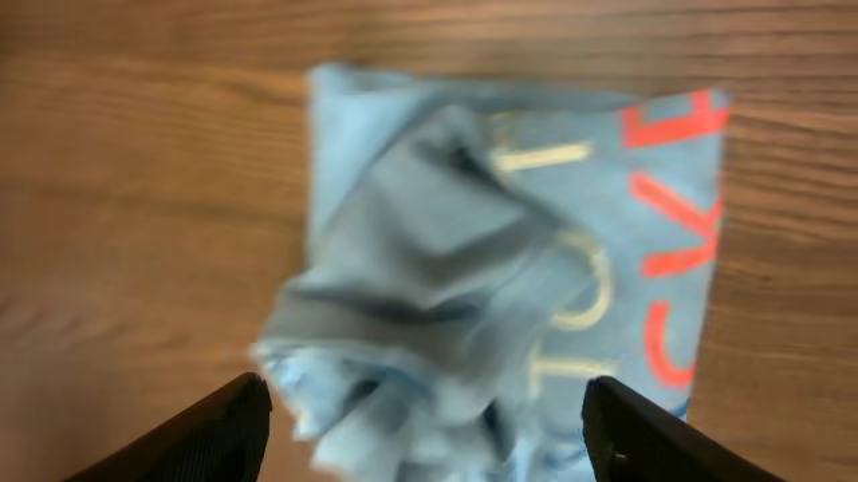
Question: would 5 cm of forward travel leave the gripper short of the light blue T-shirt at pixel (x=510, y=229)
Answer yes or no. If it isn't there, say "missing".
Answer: yes

